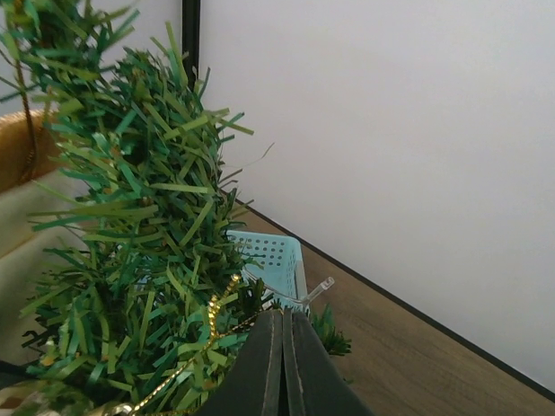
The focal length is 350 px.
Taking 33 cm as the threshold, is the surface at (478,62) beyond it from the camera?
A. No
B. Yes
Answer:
B
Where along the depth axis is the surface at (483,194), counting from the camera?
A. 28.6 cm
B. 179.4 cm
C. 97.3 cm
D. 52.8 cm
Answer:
D
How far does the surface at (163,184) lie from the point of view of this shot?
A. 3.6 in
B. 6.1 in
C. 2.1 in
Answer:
A
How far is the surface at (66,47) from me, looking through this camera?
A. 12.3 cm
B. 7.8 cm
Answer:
B
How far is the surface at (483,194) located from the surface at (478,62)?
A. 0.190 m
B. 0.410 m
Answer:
A
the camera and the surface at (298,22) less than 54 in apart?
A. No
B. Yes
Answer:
B
